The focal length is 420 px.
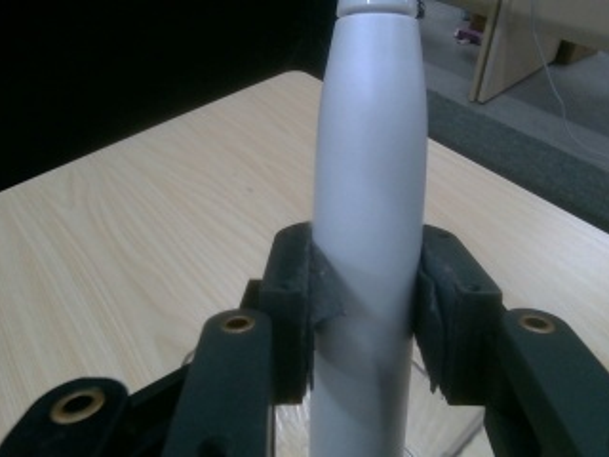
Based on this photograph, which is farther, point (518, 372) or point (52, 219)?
point (52, 219)

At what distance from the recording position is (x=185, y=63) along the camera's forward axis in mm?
600

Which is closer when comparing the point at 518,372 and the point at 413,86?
the point at 518,372

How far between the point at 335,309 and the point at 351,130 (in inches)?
1.46

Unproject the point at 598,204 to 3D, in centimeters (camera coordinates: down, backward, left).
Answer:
(-8.1, -136.2, -100.7)

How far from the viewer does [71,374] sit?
310 mm

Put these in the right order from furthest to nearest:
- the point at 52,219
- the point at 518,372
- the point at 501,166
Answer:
the point at 501,166, the point at 52,219, the point at 518,372

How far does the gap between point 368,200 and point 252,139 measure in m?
0.428

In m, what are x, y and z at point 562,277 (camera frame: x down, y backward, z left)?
(0.041, -0.337, -0.217)

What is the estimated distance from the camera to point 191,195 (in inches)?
17.13

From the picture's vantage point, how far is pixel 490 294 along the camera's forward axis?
70 millimetres

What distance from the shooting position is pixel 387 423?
95 mm

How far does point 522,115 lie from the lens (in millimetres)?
1638

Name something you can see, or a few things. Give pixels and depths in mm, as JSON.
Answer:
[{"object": "toothbrush", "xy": [370, 172], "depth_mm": 84}]

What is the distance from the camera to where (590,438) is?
45 mm

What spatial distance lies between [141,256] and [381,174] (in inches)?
13.49

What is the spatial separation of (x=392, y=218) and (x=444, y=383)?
0.033 metres

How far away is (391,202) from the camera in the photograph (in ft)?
0.280
